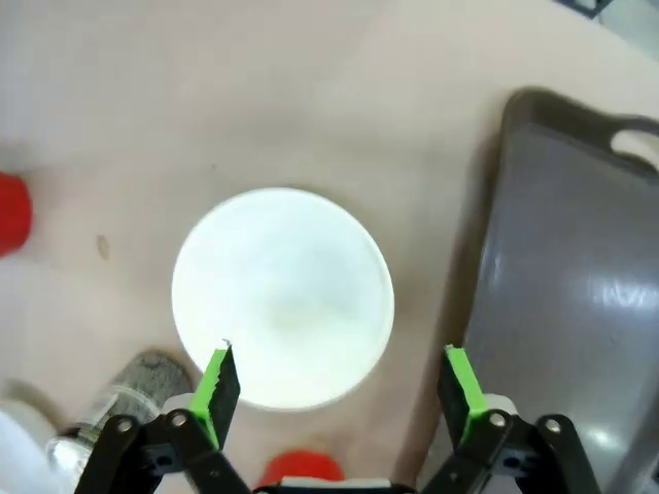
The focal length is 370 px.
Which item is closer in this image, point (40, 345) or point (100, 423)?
point (100, 423)

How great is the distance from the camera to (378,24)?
0.667 ft

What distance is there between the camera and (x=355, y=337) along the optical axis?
0.204m

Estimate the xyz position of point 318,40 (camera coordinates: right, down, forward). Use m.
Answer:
(-0.010, -0.133, 0.205)

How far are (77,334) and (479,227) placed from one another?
29.5cm

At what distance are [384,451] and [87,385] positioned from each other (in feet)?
0.774

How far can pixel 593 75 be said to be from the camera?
20.7cm

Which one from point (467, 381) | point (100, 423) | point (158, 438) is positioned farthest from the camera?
point (100, 423)

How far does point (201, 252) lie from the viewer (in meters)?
0.179

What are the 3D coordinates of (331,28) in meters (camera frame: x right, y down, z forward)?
(-0.002, -0.142, 0.204)

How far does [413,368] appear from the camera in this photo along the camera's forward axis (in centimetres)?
23.8

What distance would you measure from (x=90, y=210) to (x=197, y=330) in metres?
0.123

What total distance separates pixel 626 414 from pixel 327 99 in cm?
37.3

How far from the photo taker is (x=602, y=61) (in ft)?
0.673

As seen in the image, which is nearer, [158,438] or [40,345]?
[158,438]

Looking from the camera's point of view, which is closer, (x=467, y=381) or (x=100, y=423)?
(x=467, y=381)

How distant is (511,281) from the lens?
0.744ft

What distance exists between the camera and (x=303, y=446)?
0.246 meters

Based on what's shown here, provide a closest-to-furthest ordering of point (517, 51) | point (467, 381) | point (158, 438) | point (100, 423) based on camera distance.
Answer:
point (158, 438) < point (467, 381) < point (100, 423) < point (517, 51)

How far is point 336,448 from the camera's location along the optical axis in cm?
24.7

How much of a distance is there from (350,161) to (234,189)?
2.84 inches

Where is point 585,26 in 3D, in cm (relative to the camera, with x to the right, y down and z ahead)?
(19.3, -17.6, 20.0)

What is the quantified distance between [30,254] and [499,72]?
364 millimetres
